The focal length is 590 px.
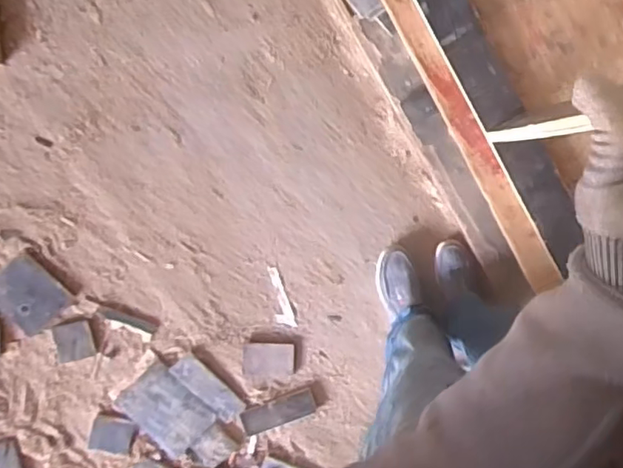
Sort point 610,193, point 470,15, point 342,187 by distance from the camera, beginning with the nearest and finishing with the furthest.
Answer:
point 610,193
point 470,15
point 342,187

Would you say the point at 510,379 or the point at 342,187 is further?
the point at 342,187

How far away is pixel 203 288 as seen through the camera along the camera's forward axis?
58.03 inches

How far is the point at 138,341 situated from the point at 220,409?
0.800 ft

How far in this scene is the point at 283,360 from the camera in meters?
1.472

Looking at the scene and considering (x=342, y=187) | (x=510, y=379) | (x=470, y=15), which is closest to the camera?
(x=510, y=379)

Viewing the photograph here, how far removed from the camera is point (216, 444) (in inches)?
58.29

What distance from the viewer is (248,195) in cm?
144.5

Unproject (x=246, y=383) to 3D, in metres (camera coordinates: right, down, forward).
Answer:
(-0.138, 0.351, 1.477)

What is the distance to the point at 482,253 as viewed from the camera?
1.349 meters

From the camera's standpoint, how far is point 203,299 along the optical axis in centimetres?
147.4

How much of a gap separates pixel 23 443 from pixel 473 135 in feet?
4.029

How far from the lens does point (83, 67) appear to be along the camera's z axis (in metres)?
1.443

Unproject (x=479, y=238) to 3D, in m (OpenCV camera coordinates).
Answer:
(0.398, 0.010, 1.344)

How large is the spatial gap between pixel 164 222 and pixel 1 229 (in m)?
0.336

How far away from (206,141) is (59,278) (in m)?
0.437

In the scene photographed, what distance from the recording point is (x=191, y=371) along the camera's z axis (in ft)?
4.815

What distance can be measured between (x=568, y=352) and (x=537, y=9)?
1.962 feet

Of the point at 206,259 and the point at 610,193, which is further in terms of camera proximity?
the point at 206,259

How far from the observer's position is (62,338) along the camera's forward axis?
146.7 cm

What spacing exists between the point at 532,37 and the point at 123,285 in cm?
108.4

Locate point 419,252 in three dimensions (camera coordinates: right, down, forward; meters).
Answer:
(0.265, 0.043, 1.408)
